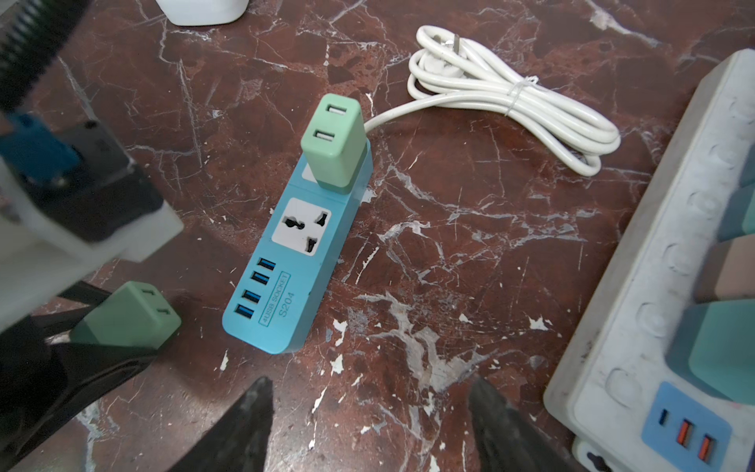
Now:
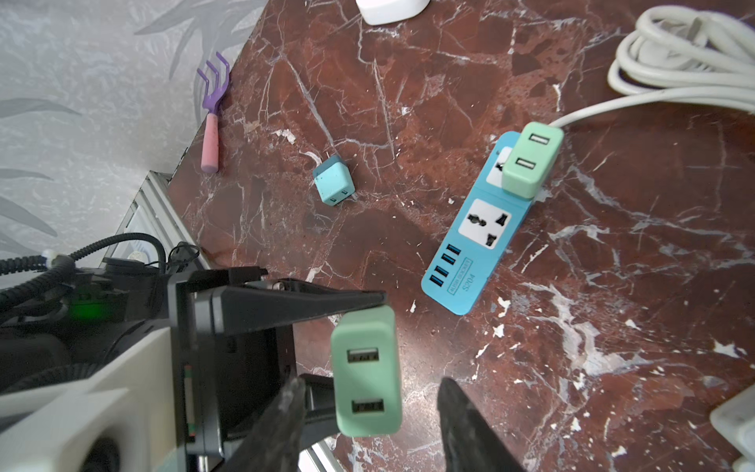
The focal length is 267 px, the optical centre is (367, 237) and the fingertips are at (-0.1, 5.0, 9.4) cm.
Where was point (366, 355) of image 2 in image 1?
out of view
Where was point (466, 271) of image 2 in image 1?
[283, 290]
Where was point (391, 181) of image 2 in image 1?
[197, 193]
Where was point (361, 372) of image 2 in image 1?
out of view
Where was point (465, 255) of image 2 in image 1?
[281, 269]
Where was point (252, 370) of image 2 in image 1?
out of view
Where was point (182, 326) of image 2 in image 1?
out of view
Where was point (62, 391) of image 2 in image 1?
out of view
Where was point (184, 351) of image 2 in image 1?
out of view
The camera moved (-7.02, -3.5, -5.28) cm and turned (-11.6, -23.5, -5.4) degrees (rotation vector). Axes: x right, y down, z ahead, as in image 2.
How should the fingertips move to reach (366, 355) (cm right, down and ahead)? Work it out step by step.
In image 1: out of view, so can't triangulate
Depth ≈ 10.5 cm
Right of the camera ≈ 0.0 cm
Down from the camera ≈ 4.4 cm
From the fingertips = (right, down, depth) − fingertips = (0.0, 4.4, 10.5) − (-0.1, 5.0, 9.4) = (0.1, -0.6, 1.1) cm
Is that point where the fingertips would close? maybe
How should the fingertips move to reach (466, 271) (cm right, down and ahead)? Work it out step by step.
In image 1: (283, 290)
Lens distortion: small
Corrected for the turn = (283, 290) rotated by (11.6, 23.5, 5.4) degrees = (394, 231)
Parallax in x = 394 − 466 = -72 px
Pixels from centre = 394 − 367 = 27 px
Depth = (focal length × move right − pixels from centre × move ahead) / parallax = (267 × (-7.02) − 27 × (-5.28)) / (-72) = (-1874.34 − (-142.56)) / (-72) = -1731.78 / (-72) = 24.1 cm
Right of the camera ≈ 9.0 cm
Down from the camera ≈ 2.9 cm
From the fingertips = (right, down, depth) − fingertips = (9.0, 2.9, 24.1) − (-0.1, 5.0, 9.4) = (9.1, -2.1, 14.7) cm
Is that point where the fingertips would close? no
